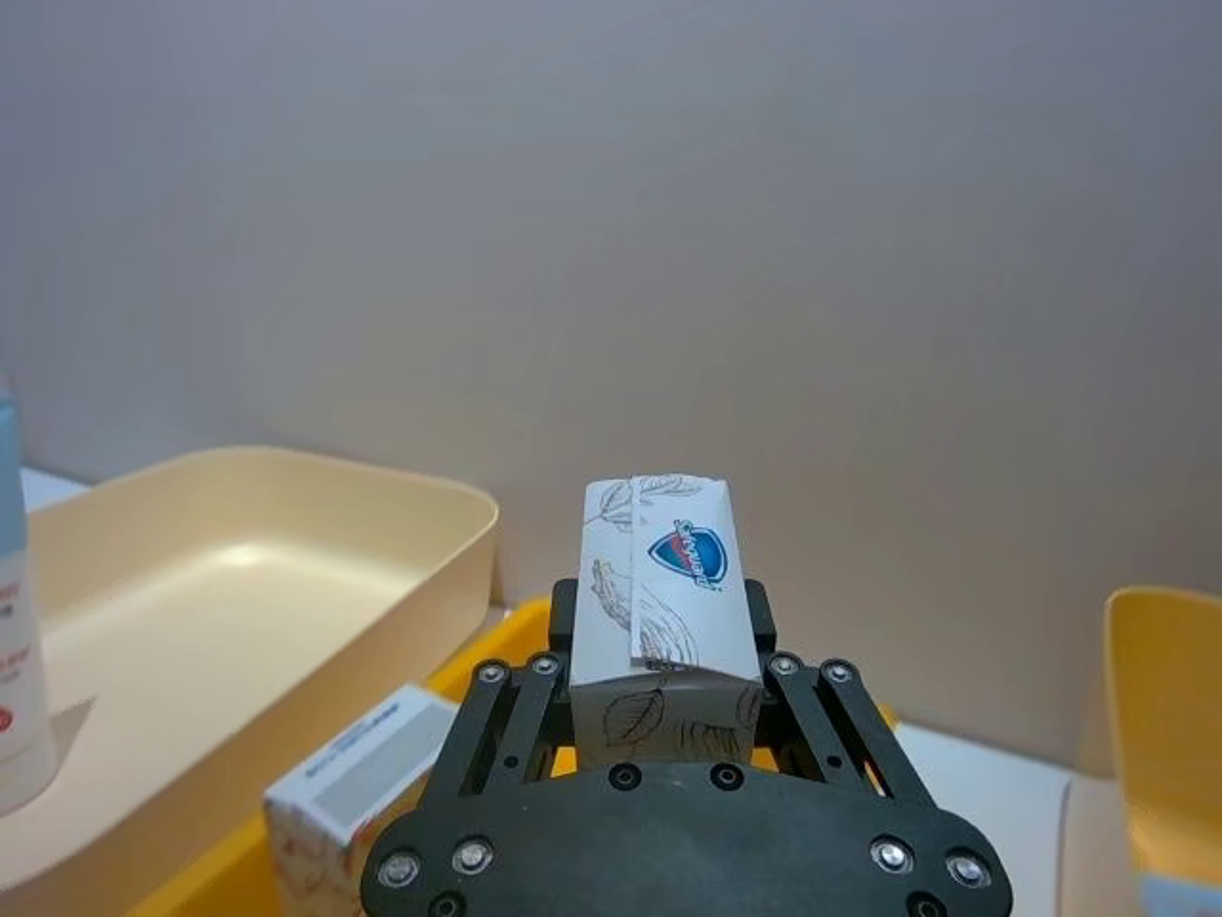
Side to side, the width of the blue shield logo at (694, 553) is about 1.4 cm.
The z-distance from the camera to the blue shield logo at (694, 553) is 15.5 cm.
